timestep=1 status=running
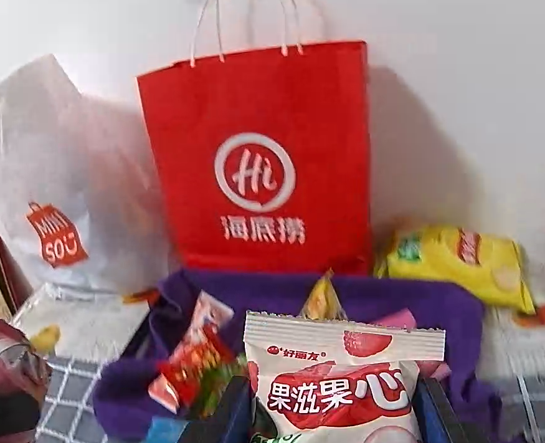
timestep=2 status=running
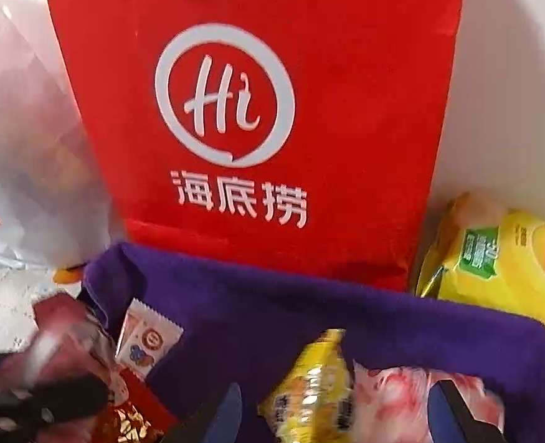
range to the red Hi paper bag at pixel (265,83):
0.180 m
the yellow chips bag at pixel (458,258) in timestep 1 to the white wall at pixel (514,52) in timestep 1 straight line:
0.259 m
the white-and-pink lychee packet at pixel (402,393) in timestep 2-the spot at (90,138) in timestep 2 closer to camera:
the white-and-pink lychee packet at pixel (402,393) in timestep 2
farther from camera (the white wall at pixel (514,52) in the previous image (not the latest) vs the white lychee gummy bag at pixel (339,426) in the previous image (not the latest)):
the white wall
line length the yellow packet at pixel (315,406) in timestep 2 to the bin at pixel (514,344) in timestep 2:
0.148 m
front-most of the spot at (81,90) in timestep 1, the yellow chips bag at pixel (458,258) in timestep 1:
the yellow chips bag at pixel (458,258) in timestep 1
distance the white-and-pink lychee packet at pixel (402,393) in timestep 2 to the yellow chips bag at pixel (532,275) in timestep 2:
0.144 m
